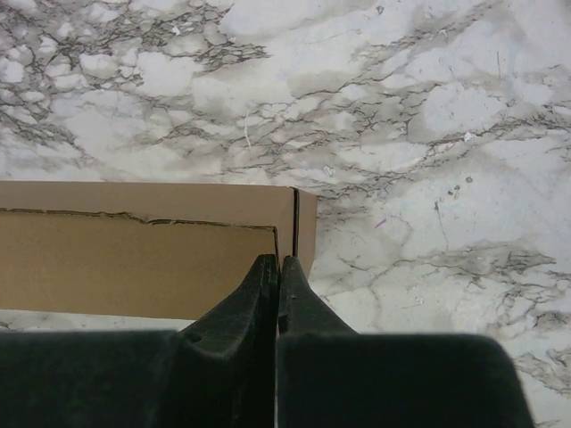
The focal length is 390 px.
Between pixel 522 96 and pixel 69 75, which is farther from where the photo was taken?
pixel 69 75

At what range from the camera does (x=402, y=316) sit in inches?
13.62

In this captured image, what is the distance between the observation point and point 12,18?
38.3cm

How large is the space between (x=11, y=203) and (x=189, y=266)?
0.097 m

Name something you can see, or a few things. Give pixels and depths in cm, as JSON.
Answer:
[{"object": "box", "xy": [93, 259], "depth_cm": 18.0}]

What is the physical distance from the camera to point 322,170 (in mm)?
348

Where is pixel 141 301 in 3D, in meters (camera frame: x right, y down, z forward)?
(-0.067, 0.041, 0.182)

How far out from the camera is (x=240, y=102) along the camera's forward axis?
1.166ft

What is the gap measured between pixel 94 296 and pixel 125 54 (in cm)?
27.1

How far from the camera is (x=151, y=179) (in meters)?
0.373

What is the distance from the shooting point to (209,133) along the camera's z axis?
0.361m

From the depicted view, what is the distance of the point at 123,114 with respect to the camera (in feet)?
1.222

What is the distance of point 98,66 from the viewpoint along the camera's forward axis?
0.373 m

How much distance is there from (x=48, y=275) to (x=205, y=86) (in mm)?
231

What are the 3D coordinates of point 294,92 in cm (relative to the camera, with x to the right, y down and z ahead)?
(0.9, -10.9, 34.8)

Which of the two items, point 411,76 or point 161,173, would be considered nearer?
point 411,76

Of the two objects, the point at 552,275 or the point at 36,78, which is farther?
the point at 36,78

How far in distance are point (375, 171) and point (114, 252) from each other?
0.234 metres
